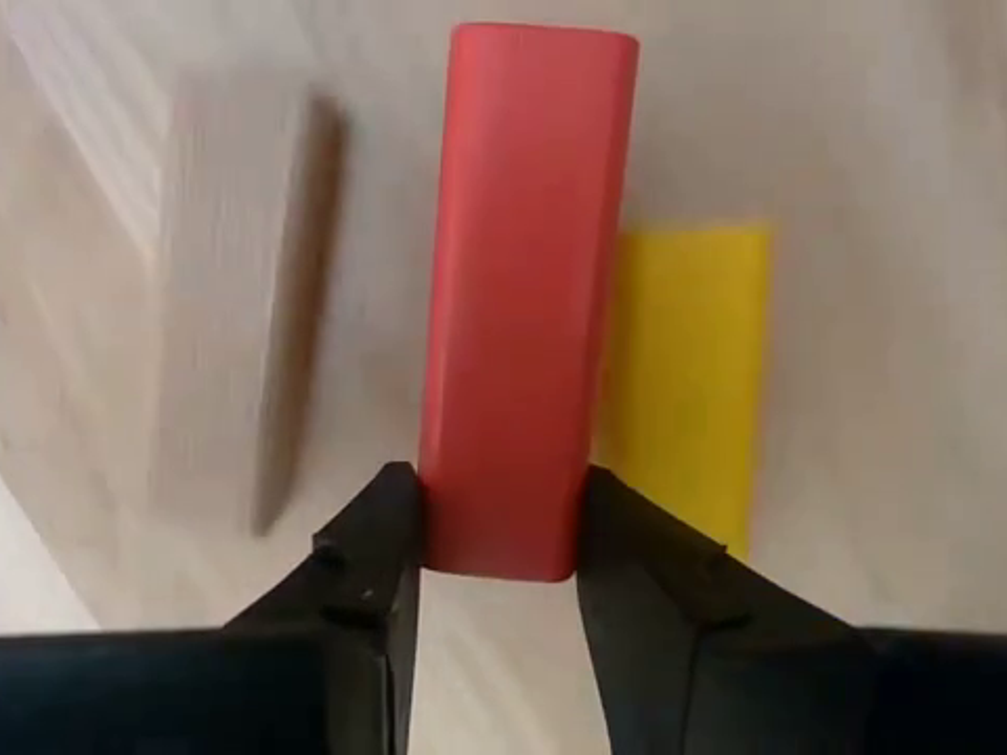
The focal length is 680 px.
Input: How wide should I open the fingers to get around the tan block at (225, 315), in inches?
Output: 1.2 inches
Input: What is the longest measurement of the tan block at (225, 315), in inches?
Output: 3.4 inches
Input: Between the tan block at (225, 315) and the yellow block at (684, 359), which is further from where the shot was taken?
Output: the tan block
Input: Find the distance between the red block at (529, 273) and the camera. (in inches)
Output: 3.5 inches
